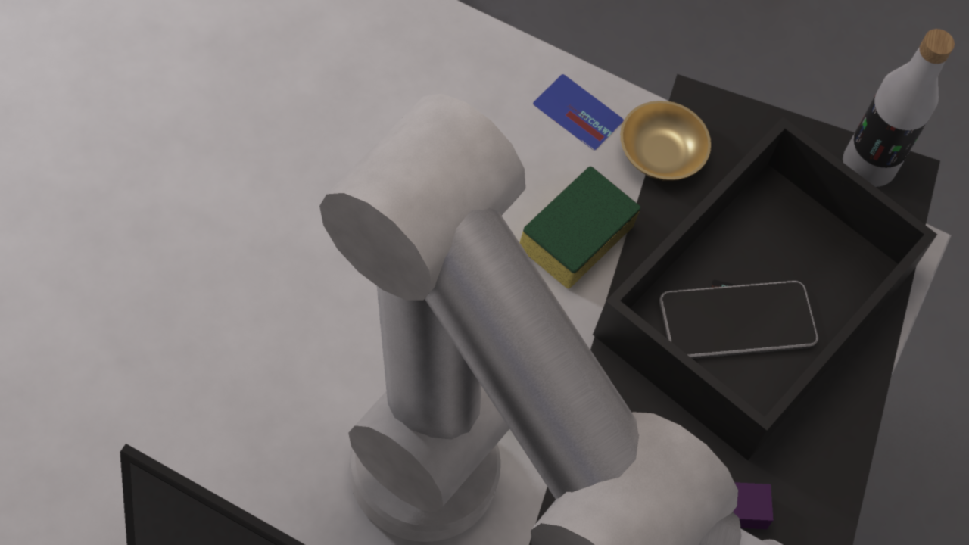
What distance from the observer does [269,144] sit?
2099mm

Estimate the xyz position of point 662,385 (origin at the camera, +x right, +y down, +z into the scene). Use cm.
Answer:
(17.7, 11.3, 201.5)

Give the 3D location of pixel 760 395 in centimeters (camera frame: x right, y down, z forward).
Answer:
(27.7, 12.4, 203.2)

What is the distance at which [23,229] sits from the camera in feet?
6.615

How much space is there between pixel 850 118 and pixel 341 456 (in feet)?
5.086

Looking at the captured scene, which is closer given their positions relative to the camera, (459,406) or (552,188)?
(459,406)

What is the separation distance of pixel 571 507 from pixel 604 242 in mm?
602

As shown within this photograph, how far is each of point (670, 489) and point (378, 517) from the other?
1.573ft

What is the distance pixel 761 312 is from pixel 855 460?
0.178m

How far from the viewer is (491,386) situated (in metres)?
1.521

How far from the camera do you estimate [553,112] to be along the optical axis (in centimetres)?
216.2

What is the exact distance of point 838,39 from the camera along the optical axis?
130.69 inches

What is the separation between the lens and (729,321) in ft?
6.748

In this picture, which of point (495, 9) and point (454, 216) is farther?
point (495, 9)

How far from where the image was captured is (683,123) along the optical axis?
85.02 inches

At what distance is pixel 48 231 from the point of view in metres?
2.019

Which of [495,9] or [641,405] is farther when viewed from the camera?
[495,9]
